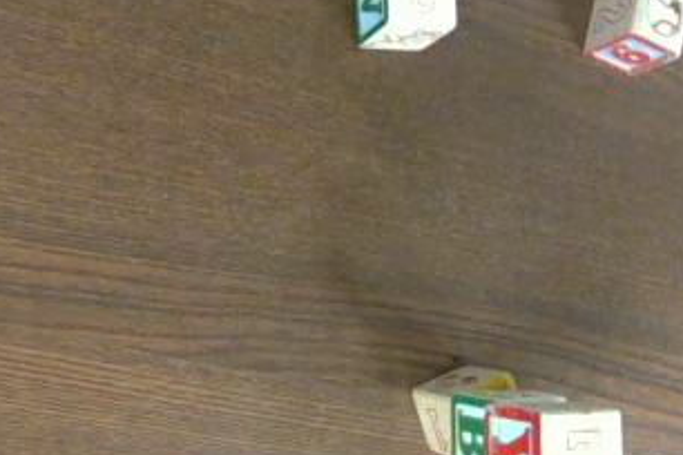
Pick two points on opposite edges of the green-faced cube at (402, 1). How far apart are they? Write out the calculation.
True size ≈ 4.0 cm
Opposite edges: (356, 1), (454, 1)
Size in pixels = 454 − 356 = 98 px
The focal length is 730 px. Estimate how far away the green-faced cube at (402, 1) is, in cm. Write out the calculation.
Distance from the camera = focal length × true size / size in pixels = 730 × 4.0 / 98 = 29.8 cm
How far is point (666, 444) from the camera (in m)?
0.349
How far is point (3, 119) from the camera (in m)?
0.274
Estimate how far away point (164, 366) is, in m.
0.286
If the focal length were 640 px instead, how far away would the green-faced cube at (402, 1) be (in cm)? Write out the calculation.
Distance from the camera = focal length × true size / size in pixels = 640 × 4.0 / 98 = 26.1 cm
